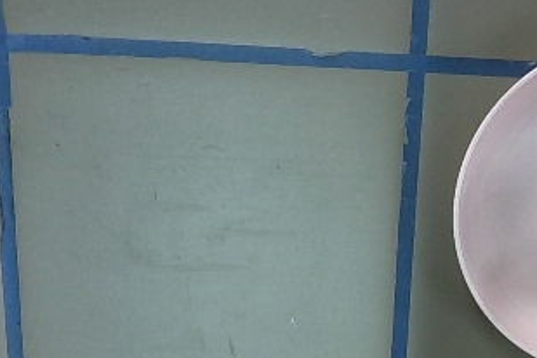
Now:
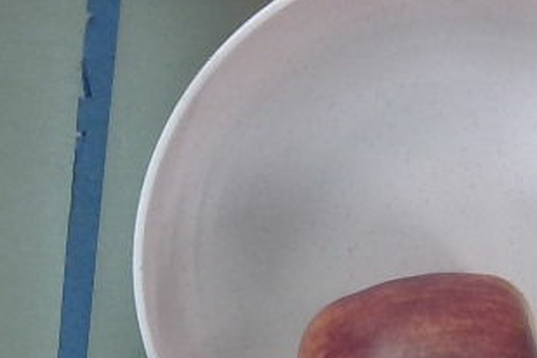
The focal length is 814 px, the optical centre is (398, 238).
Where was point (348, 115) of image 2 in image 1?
out of view
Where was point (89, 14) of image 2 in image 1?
[408, 99]
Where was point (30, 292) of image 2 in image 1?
[379, 253]
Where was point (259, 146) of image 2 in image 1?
[505, 155]
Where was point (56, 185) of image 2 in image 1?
[392, 191]
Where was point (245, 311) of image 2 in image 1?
[502, 246]
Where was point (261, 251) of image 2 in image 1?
[508, 212]
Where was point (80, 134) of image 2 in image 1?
[405, 162]
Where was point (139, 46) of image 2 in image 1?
[435, 111]
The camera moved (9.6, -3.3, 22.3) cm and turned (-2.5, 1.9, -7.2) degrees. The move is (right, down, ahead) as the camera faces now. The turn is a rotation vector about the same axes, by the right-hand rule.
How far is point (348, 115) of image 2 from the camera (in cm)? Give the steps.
In image 1: out of view, so can't triangulate
Depth ≈ 24.7 cm
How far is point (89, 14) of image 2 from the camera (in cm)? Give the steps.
In image 1: (408, 99)
Lens distortion: small
Without the rotation = (408, 99) rotated by (2.5, -1.9, 7.2) degrees = (401, 63)
Parallax in x = 401 − 89 = 312 px
Pixels from centre = 401 − 398 = 3 px
Depth = (focal length × move right − pixels from centre × move ahead) / parallax = (814 × 9.6 − 3 × 22.3) / 312 = (7814.4 − 66.9) / 312 = 7747.5 / 312 = 24.8 cm
